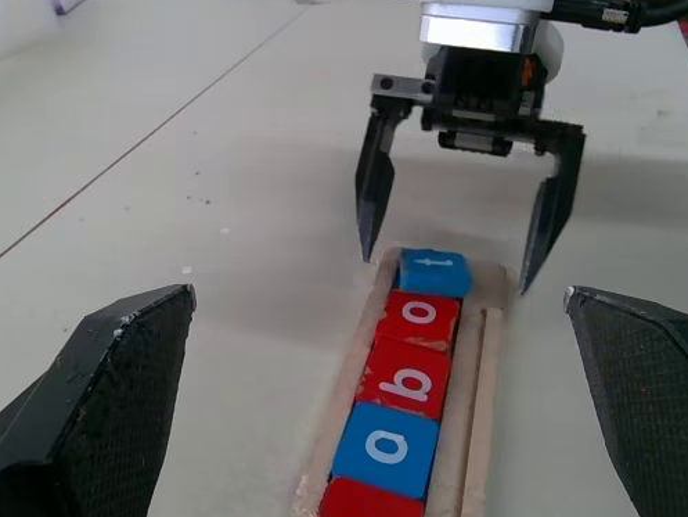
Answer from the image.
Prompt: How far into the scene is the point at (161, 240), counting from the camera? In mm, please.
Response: 277 mm.

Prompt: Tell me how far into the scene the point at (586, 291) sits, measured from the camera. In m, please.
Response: 0.096 m.

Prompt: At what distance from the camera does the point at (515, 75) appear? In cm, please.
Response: 23.2 cm.

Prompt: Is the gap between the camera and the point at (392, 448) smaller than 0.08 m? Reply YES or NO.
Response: NO.

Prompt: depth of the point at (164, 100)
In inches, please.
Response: 16.0 in.

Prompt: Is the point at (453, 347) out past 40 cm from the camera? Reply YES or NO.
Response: NO.

